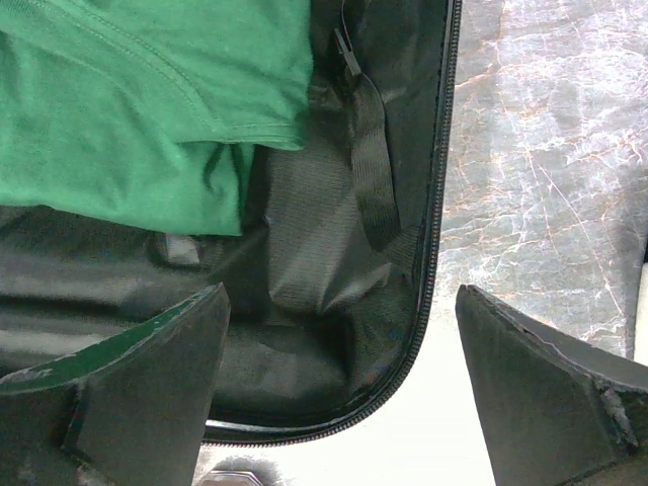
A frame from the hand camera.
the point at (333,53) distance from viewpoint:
27.8 centimeters.
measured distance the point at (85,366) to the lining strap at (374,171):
19.7 centimeters.
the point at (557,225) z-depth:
28.8 centimeters.
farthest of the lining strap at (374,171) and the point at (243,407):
The lining strap at (374,171).
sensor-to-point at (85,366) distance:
8.3 centimeters.
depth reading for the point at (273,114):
23.3 centimeters.
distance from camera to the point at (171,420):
10.3 centimeters.
